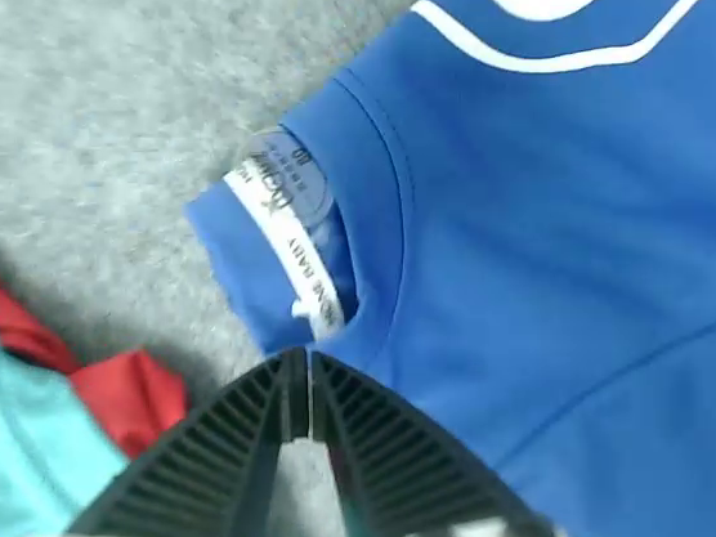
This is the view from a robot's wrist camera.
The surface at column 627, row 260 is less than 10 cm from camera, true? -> No.
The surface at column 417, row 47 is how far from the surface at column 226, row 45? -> 6.5 cm.
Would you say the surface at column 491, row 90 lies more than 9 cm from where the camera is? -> Yes.
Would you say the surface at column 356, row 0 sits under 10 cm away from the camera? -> No.
